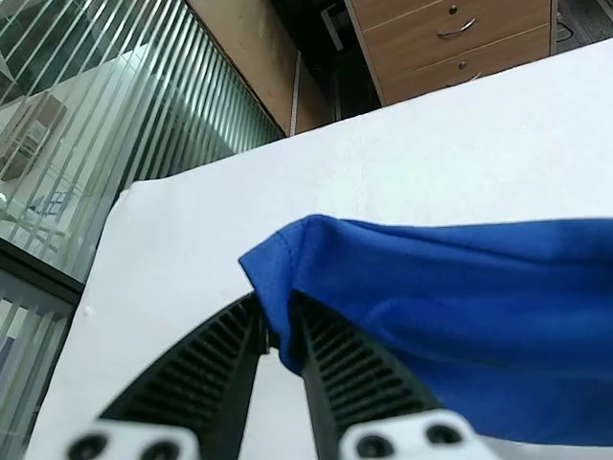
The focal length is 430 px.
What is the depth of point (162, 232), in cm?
60.0
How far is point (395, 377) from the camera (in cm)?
9.1
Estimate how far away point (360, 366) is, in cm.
9.5
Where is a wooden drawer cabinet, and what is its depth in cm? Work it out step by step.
Pixel: (460, 39)
Endpoints: (366, 52), (554, 52)
Apparent span = 554 - 366 = 188 px
Actual span ≈ 50.8 cm
Depth = focal length · actual span / apparent span = 430 · 50.8 / 188 = 116.2 cm
